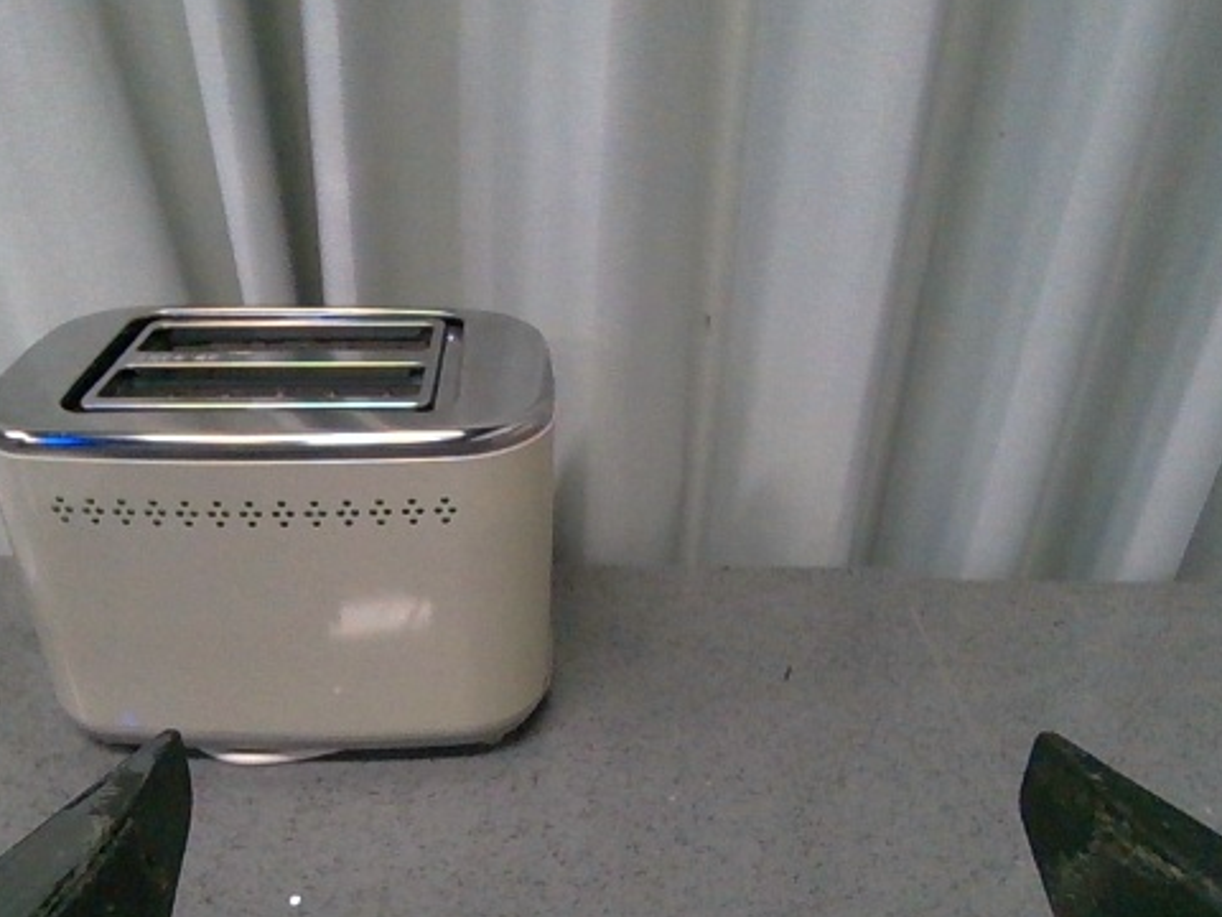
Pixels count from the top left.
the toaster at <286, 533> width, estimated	23.3 cm
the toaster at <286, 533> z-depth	42.1 cm
